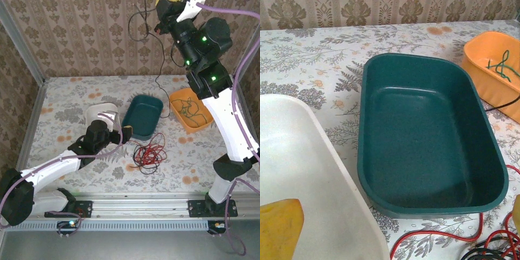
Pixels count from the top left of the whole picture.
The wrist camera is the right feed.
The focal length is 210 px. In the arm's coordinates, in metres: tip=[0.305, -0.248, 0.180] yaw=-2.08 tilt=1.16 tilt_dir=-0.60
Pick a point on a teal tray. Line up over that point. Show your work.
Teal tray: at (363, 108)
Going straight down, the gripper lands at: (384, 249)
Gap right in the image: about -0.033 m
Gap up in the image: about 0.145 m
Image right, in the arm's axes = (cos(yaw), sin(yaw)) = (cos(-2.08), sin(-2.08)) = (-0.487, -0.873)
Image up, in the arm's axes = (-sin(yaw), cos(yaw)) = (0.873, -0.487)
Move = gap right * image right + gap up * image up = -0.033 * (-0.487, -0.873) + 0.145 * (0.873, -0.487) = (0.143, -0.042) m
Goal = tip + move = (0.305, -0.248) + (0.143, -0.042) = (0.448, -0.290) m
Distance to move = sqrt(0.143^2 + (-0.042)^2) = 0.149 m
Lined up before moving (within 0.02 m)? 0.149 >= 0.02, so no
